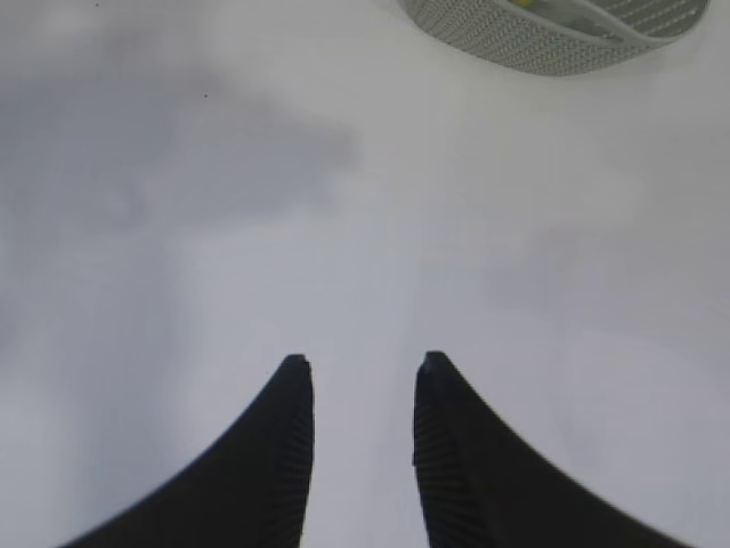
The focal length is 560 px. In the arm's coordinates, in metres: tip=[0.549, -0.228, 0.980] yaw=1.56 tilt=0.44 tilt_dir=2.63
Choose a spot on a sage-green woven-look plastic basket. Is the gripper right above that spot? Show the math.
Sage-green woven-look plastic basket: at (605, 33)
Spot straight below the gripper: (277, 284)
Gap right in the image ≈ 0.149 m
Gap up in the image ≈ 0.122 m
Image right, in the arm's axes = (cos(yaw), sin(yaw)) = (cos(1.56), sin(1.56)) = (0.011, 1.000)
Image up, in the arm's axes = (-sin(yaw), cos(yaw)) = (-1.000, 0.011)
Move = gap right * image right + gap up * image up = 0.149 * (0.011, 1.000) + 0.122 * (-1.000, 0.011) = (-0.120, 0.150) m
New position = tip + move = (0.549, -0.228) + (-0.120, 0.150) = (0.429, -0.078) m
Distance to move = sqrt((-0.120)^2 + 0.150^2) = 0.192 m
Lined up (within 0.02 m)? 0.192 >= 0.02, so no
